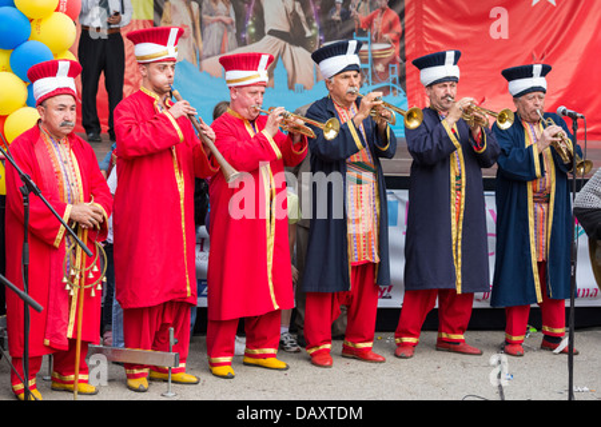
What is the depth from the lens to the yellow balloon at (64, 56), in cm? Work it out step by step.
Edge pixels: (54, 57), (77, 59)
True span across the line of sight: about 15.4 cm
Apparent span = sqrt((77 - 54)^2 + (59 - 57)^2) = 23 px
Focal length: about 920 px
Depth = focal length * true span / apparent span = 920 * 15.4 / 23 = 616.0 cm
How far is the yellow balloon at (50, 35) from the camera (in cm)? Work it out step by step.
Edge pixels: (31, 33), (76, 33)
True span across the line of sight: about 29.8 cm
Apparent span = 76 - 31 = 45 px
Depth = focal length * true span / apparent span = 920 * 29.8 / 45 = 609.2 cm
